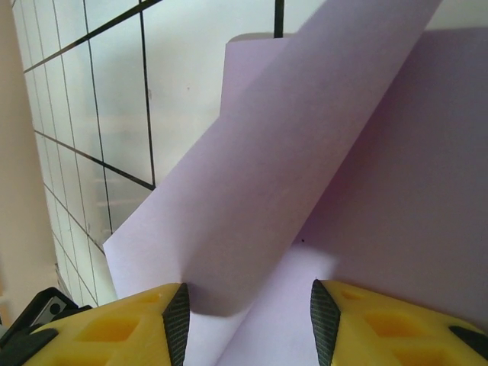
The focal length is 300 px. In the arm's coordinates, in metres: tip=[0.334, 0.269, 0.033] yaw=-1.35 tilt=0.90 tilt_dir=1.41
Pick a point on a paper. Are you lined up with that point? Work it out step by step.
Paper: pixel (217, 225)
Going straight down, the gripper lands at: (295, 276)
Offset right in the image ≈ -0.014 m
Offset up in the image ≈ 0.021 m
Image right, in the arm's axes = (cos(yaw), sin(yaw)) = (cos(-1.35), sin(-1.35)) = (0.219, -0.976)
Image up, in the arm's axes = (-sin(yaw), cos(yaw)) = (0.976, 0.219)
Move = offset right × image right + offset up × image up = -0.014 × (0.219, -0.976) + 0.021 × (0.976, 0.219) = (0.017, 0.018) m
New position = tip + move = (0.334, 0.269) + (0.017, 0.018) = (0.351, 0.287) m
Distance to move = √(0.017² + 0.018²) = 0.025 m
Lined up (within 0.02 m)? 0.025 ≥ 0.02, so no
